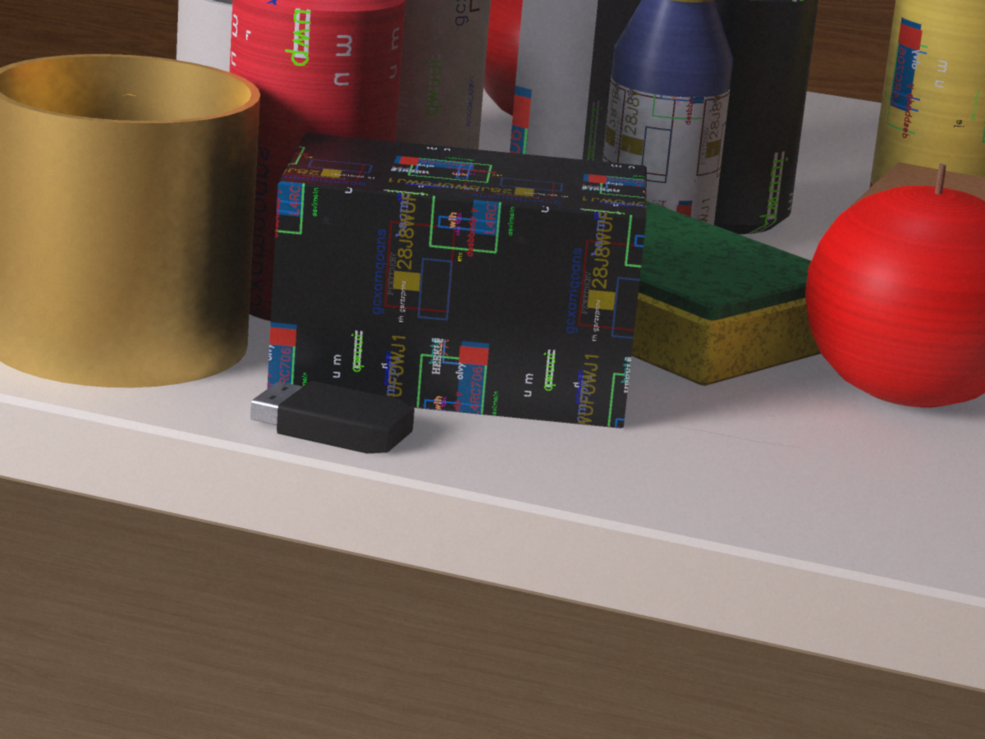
**Estimate the distance between the camera and the point at (375, 219).**
About 80.0 centimeters

**Which has the larger distance to the camera, the plug at (335, 415) or the point at (509, 52)?**
The point at (509, 52)

**Tell me if the mug at (125, 218) is beyond 50 centimeters from the camera. Answer yes or no.**
Yes

